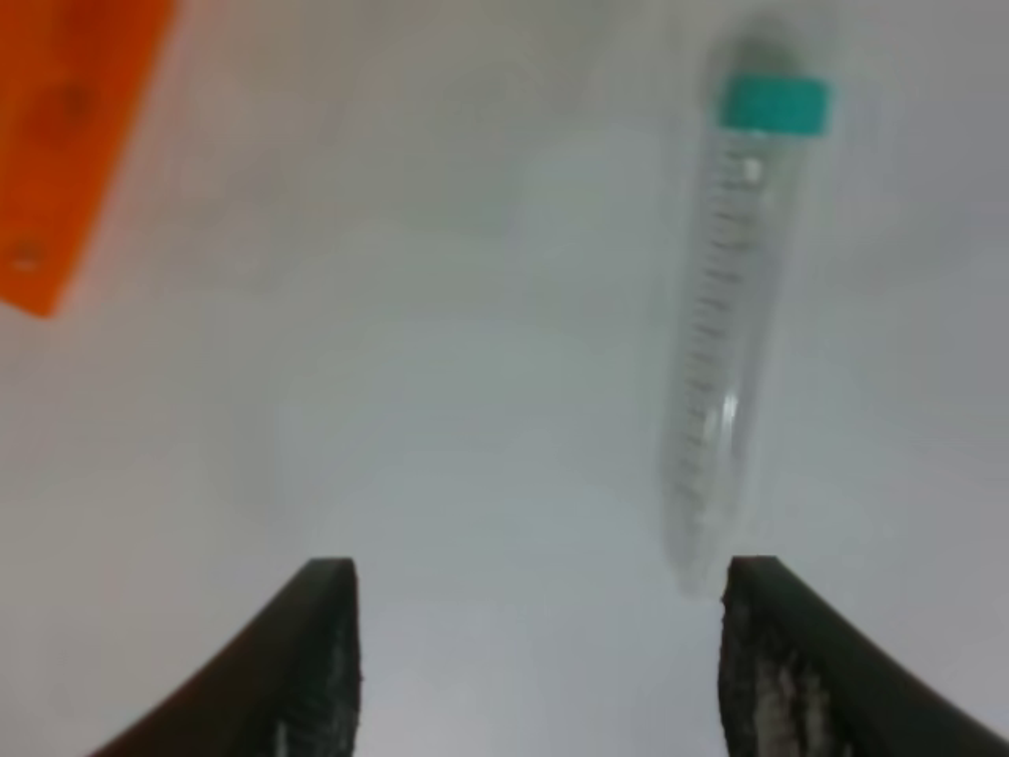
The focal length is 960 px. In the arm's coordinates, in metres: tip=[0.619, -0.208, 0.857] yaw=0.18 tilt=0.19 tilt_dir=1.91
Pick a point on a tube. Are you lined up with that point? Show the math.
Tube: pixel (729, 331)
Going straight down, the gripper lands at: (517, 408)
Offset right in the image ~ 0.049 m
Offset up in the image ~ 0.019 m
Image right, in the arm's axes = (cos(yaw), sin(yaw)) = (cos(0.18), sin(0.18)) = (0.984, 0.179)
Image up, in the arm's axes = (-sin(yaw), cos(yaw)) = (-0.179, 0.984)
Move = offset right * image right + offset up * image up = 0.049 * (0.984, 0.179) + 0.019 * (-0.179, 0.984) = (0.045, 0.027) m
Target = tip + move = (0.619, -0.208) + (0.045, 0.027) = (0.664, -0.181) m
Length of the move = sqrt(0.045**2 + 0.027**2) = 0.052 m
Lined up (within 0.02 m)? 0.052 >= 0.02, so no
